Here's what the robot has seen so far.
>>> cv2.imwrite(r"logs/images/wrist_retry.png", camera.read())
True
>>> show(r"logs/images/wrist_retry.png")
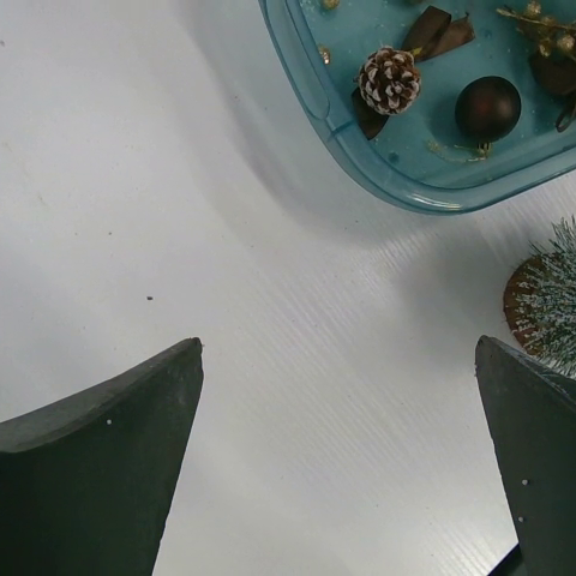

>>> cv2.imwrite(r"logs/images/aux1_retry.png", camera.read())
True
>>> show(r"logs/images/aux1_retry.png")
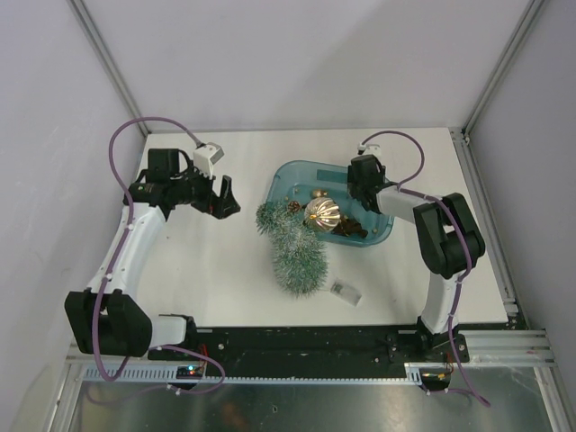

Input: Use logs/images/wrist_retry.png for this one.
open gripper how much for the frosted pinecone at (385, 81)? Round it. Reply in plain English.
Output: Side to side, the width of the frosted pinecone at (385, 81) is about 4 cm.
